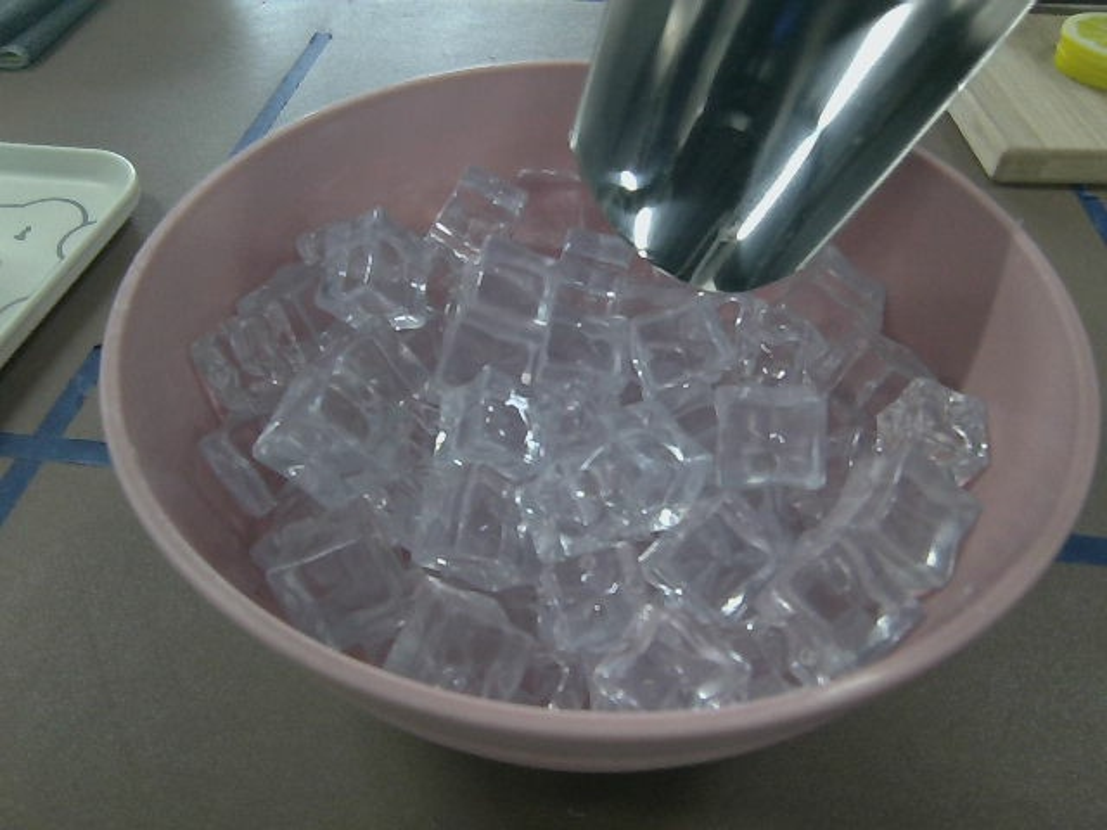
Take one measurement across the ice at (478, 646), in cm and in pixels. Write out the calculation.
Actual size ≈ 2.5 cm
Endpoints: (406, 622), (528, 663)
Size in the image = √((528 - 406)² + (663 - 622)²) = 129 px
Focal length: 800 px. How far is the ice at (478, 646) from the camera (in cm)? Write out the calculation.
Depth = focal length × actual size / size in the image = 800 × 2.5 / 129 = 15.5 cm
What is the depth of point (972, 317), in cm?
19.3
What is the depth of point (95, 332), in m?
0.301
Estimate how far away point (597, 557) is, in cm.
17.2
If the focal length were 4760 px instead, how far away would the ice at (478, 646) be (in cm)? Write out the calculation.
Depth = focal length × actual size / size in the image = 4760 × 2.5 / 129 = 92.2 cm
